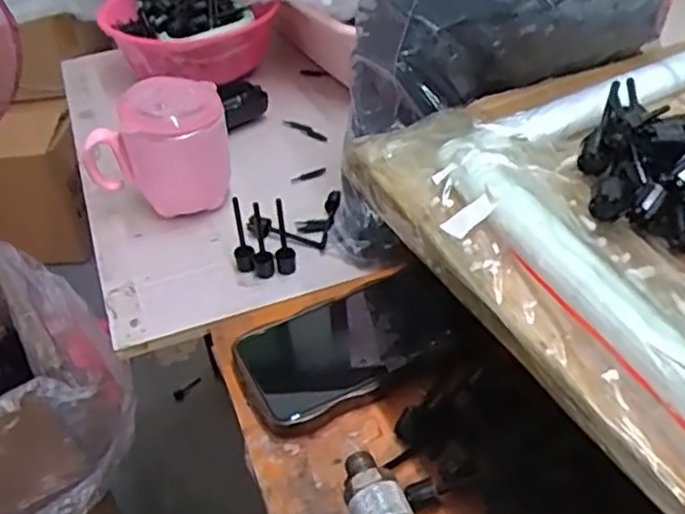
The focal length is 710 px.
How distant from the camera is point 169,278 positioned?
522 millimetres

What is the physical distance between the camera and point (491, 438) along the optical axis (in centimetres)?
38.5

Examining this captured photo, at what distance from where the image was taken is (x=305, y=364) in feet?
2.161

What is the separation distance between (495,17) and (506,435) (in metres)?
0.236

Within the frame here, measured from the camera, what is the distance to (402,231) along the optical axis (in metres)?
0.345

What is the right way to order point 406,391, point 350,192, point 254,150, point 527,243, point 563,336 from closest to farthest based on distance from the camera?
point 563,336 → point 527,243 → point 406,391 → point 350,192 → point 254,150

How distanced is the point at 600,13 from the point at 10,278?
35.05 inches

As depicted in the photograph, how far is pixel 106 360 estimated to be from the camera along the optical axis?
996 mm

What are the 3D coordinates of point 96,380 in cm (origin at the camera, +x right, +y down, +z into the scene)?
(-28.8, 14.5, 82.0)

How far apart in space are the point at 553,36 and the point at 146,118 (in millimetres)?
283

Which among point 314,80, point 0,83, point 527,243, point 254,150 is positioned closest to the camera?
point 527,243

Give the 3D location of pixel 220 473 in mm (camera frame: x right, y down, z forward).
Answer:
(-211, 373, 1222)

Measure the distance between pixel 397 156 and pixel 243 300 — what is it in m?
0.183

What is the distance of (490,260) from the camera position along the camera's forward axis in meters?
0.308

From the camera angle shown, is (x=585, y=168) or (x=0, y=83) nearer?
(x=585, y=168)

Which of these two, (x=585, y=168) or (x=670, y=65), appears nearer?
(x=585, y=168)

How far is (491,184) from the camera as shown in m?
0.328

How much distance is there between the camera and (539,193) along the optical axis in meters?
0.323

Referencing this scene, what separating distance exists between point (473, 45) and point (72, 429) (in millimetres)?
683

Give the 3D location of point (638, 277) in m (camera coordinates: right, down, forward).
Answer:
(0.118, 0.008, 0.288)

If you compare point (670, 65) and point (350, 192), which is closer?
point (670, 65)

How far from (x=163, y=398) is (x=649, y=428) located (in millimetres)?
1195

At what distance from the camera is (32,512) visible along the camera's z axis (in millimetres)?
807
